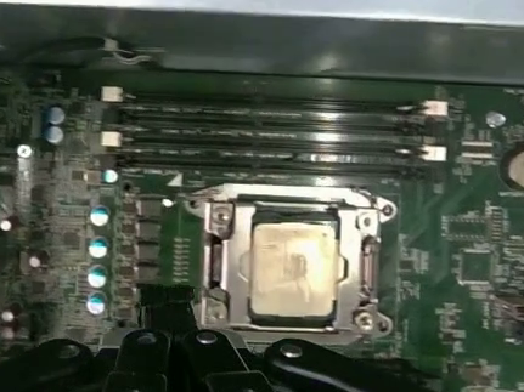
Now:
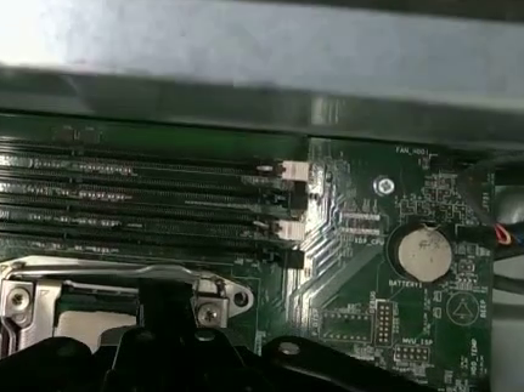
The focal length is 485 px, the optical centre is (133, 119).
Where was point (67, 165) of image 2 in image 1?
[248, 112]
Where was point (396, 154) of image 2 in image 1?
[504, 94]
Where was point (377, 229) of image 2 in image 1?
[490, 153]
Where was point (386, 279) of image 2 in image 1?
[497, 191]
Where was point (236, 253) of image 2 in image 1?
[383, 174]
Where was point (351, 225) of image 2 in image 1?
[470, 150]
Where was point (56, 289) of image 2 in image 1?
[249, 208]
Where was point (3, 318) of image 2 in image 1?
[207, 233]
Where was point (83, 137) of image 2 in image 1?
[260, 90]
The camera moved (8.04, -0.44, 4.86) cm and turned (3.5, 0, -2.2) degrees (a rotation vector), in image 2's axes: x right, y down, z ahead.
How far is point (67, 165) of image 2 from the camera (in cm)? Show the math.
Match in image 1: (248, 112)
Lens distortion: small
Corrected for the turn = (248, 112) rotated by (-3.5, 0, 2.2) degrees = (248, 146)
Shift in x = 248 - 67 = 181 px
Pixels from centre = 248 - 133 = 115 px
Depth = (focal length * move right - pixels from centre * move ahead) / shift = (485 * 8.04 - 115 * 4.86) / 181 = (3899.4 - 558.9) / 181 = 3340.5 / 181 = 18.5 cm
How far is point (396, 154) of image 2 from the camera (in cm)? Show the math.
Match in image 1: (504, 94)
Lens distortion: too large to triangulate
Depth by eye ≈ 18.5 cm
